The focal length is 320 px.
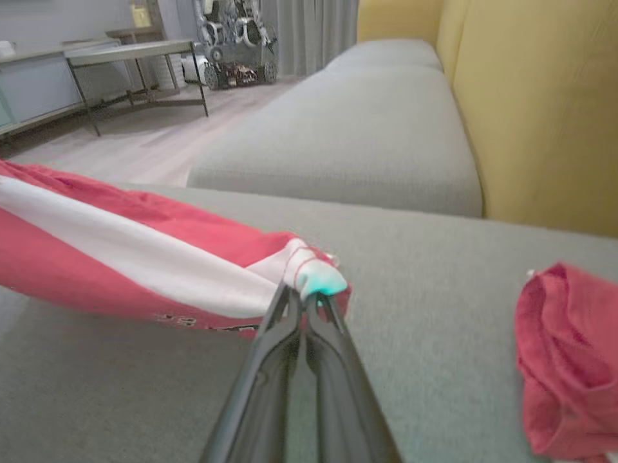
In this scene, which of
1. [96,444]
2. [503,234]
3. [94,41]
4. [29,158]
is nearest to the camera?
[96,444]

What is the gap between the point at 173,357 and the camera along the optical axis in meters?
0.206

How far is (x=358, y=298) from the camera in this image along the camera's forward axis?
0.243 m

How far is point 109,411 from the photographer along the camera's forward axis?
17.8cm

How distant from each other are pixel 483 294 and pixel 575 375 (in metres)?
0.099

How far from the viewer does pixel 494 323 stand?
0.717 feet

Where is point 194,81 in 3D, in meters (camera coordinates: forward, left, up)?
(3.349, 1.177, 1.538)

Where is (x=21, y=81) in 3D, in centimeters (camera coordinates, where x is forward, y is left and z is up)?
(183.5, 169.9, 89.4)

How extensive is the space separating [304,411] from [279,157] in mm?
497

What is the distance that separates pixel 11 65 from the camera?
1.776 metres

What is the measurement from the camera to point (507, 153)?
498 mm

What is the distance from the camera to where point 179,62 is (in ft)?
10.481

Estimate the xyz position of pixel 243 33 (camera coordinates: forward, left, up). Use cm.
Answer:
(308.0, 61.9, 184.9)

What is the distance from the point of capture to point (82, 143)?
6.446ft

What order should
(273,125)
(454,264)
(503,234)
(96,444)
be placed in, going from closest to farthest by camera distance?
(96,444), (454,264), (503,234), (273,125)

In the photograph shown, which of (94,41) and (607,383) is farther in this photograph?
(94,41)

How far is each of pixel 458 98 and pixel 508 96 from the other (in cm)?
53.7

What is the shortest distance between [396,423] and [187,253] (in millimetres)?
142

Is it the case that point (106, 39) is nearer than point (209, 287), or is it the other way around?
point (209, 287)

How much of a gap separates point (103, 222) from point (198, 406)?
11.9 cm

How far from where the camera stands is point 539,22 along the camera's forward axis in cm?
45.4

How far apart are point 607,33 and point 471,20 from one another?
884mm

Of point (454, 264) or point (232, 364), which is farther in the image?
point (454, 264)
